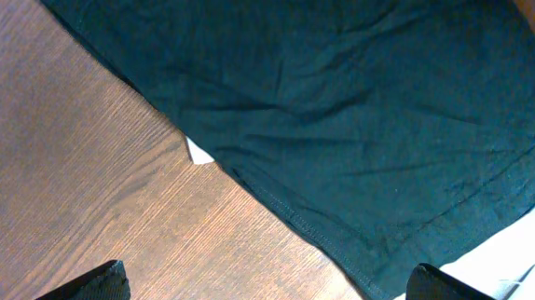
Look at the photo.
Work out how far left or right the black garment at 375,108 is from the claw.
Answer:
right by 4.2 inches
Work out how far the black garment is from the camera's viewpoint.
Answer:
12.1 inches
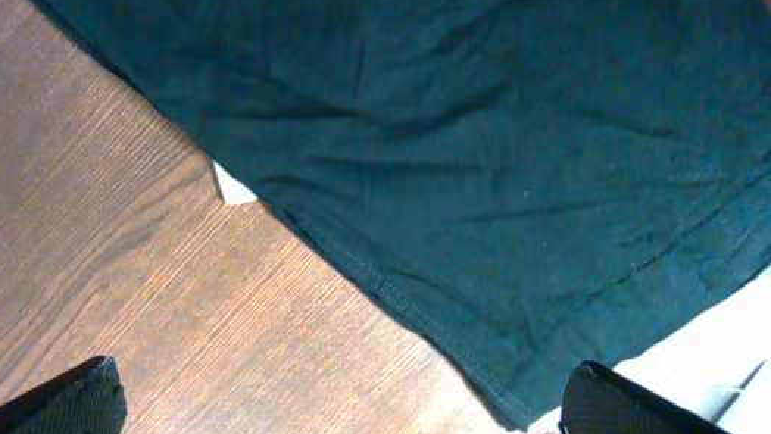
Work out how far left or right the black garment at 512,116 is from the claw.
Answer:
right by 4.2 inches
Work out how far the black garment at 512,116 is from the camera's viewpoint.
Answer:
12.1 inches
